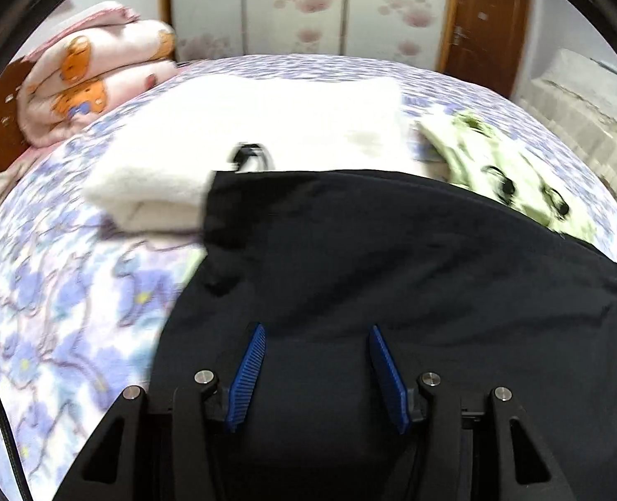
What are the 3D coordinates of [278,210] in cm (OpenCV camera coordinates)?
(-1.4, -1.9, 12.0)

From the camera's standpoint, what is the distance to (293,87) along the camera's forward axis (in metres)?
0.231

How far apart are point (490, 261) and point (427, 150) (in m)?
0.189

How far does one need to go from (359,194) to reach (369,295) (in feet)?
0.160

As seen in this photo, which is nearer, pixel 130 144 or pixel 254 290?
pixel 254 290

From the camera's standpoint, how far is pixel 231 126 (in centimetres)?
16.9

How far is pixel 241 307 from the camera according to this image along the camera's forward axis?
0.390 ft

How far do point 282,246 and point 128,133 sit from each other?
0.177 metres

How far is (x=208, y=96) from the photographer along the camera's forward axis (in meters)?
0.195

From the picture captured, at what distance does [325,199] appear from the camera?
0.394 ft

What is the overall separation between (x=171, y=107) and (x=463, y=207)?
238 millimetres

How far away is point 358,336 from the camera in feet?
0.376

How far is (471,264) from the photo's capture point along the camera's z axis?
12.1 centimetres

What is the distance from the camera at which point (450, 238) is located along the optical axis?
0.120 m

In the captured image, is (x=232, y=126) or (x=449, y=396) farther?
(x=232, y=126)

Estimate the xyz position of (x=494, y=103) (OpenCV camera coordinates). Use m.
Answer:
(0.652, -0.538, 0.615)

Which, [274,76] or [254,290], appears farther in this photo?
[274,76]
